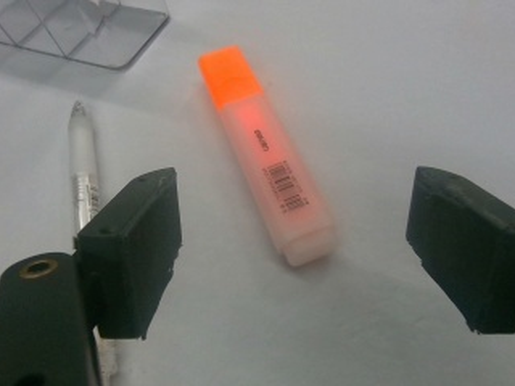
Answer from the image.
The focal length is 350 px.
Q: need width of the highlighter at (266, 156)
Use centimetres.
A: Around 2.4 cm, I'd say.
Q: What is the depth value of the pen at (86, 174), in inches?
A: Close to 6.4 in.
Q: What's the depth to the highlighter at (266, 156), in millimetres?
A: I'd say 147 mm.
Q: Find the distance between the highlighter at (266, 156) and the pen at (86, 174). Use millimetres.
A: My estimate is 85 mm.
